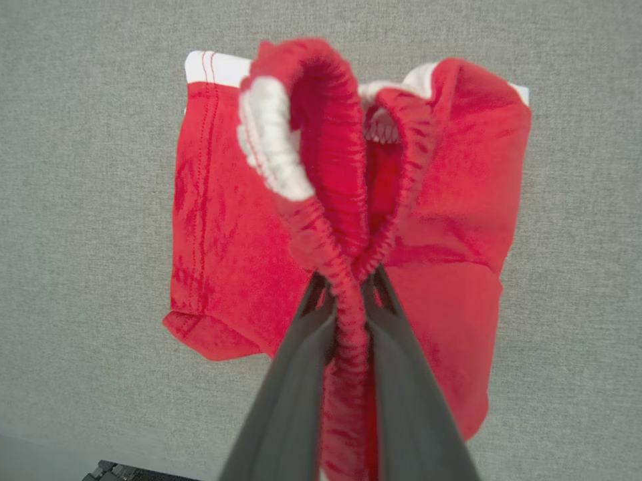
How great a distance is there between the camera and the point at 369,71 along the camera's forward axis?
0.633 feet

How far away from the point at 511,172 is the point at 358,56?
11.1cm

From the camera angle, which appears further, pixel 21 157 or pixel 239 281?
pixel 21 157

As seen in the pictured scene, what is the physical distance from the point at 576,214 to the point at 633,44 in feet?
0.334

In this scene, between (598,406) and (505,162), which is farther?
(598,406)

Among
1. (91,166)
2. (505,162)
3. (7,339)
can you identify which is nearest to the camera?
(505,162)

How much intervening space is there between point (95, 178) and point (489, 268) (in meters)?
0.255

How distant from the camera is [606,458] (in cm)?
18.8

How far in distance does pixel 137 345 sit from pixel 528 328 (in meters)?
0.257

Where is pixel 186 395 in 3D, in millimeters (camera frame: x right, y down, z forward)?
(-95, 110, 236)

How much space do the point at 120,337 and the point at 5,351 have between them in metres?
0.117

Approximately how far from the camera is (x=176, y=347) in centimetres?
22.9

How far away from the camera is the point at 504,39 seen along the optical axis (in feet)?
0.592

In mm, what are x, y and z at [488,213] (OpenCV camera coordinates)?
(81, -13, 155)

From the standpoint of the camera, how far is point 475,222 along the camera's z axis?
6.13 inches

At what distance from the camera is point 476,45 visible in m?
0.183

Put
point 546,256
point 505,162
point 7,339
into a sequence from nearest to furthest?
point 505,162
point 546,256
point 7,339

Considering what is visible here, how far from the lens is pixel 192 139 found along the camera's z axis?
20.6cm

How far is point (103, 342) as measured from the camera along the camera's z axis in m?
0.241

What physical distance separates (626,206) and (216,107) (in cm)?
24.4

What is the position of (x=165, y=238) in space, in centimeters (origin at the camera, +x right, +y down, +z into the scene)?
(-10.2, -0.1, 22.1)

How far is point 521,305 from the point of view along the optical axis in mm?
185

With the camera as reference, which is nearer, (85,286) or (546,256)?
(546,256)
